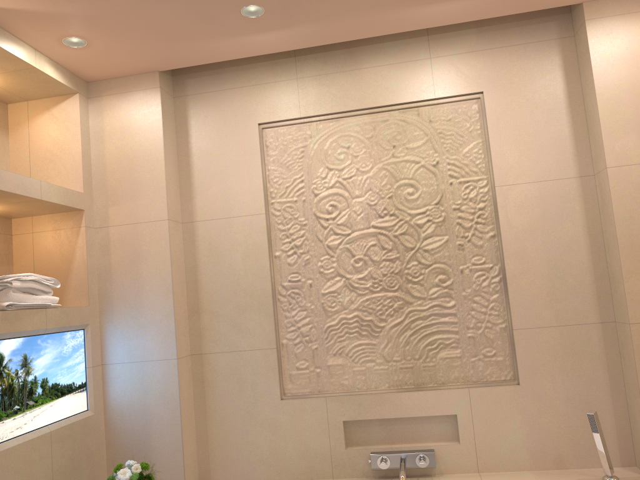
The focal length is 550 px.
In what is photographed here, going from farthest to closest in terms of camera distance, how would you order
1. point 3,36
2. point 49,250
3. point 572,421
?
point 49,250, point 572,421, point 3,36

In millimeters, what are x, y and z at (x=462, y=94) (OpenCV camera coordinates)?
(660, -672, 2562)

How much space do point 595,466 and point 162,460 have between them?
1874mm

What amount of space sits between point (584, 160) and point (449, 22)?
0.85 metres

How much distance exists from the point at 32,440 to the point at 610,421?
2313 millimetres

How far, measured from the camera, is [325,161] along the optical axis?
2.66m

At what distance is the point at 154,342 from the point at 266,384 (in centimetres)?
55

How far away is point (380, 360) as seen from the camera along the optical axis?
2.54m

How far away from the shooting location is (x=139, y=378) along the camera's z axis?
253 cm

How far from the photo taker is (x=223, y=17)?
2211mm

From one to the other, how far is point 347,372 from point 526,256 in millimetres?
958

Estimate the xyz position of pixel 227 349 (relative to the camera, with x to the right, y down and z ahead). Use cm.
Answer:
(-44, 52, 263)

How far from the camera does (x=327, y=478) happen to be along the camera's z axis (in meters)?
2.51

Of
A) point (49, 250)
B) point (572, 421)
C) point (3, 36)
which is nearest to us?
point (3, 36)

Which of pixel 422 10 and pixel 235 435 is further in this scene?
pixel 235 435

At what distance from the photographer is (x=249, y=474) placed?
2564mm

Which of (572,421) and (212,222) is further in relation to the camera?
(212,222)

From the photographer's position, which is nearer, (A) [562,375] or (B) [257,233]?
(A) [562,375]

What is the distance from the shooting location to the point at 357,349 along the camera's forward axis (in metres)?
2.56

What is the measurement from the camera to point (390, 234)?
8.48 ft

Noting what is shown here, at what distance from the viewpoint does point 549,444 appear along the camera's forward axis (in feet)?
7.77

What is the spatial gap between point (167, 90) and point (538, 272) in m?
1.94

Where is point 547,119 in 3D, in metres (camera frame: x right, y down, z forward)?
(1.02, -0.54, 2.48)
